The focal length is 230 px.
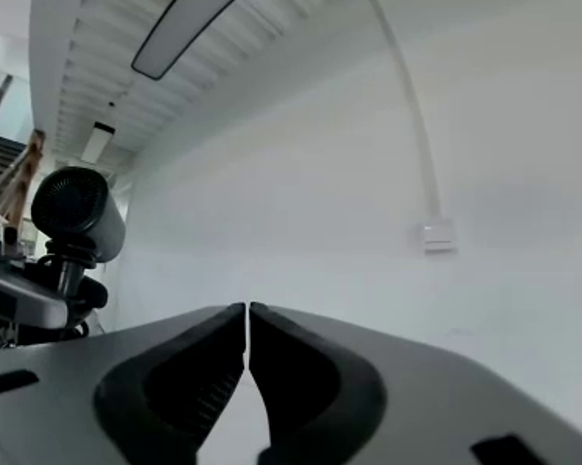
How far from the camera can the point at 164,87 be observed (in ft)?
5.057

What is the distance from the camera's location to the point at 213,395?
84mm

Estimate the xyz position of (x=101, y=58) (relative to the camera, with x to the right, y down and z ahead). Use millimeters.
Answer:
(-1397, -1265, 1098)

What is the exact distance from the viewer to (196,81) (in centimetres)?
151.7

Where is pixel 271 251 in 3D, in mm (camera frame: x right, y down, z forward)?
(-83, 82, 1029)

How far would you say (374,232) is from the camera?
2.537 feet

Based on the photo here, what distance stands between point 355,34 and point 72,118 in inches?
119.21

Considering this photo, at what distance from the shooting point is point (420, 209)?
0.688 meters

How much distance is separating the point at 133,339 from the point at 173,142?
226.5cm

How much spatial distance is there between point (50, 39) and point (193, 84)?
1.175 meters

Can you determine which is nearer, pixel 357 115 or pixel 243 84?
pixel 357 115

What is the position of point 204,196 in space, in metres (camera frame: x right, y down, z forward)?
(-0.546, -0.218, 1.412)

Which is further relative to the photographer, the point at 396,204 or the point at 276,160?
the point at 276,160

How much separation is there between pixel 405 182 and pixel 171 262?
5.013 ft

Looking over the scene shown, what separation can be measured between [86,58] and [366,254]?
2244mm

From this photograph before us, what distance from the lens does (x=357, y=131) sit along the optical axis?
83.1 centimetres

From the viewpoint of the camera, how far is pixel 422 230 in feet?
2.236

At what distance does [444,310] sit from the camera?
2.038 ft

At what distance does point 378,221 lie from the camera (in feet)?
2.517

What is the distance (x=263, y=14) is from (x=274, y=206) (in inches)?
44.31

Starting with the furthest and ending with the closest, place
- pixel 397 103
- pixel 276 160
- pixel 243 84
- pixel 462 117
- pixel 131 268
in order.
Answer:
1. pixel 131 268
2. pixel 243 84
3. pixel 276 160
4. pixel 397 103
5. pixel 462 117

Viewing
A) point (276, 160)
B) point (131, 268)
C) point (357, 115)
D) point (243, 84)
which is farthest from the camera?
point (131, 268)
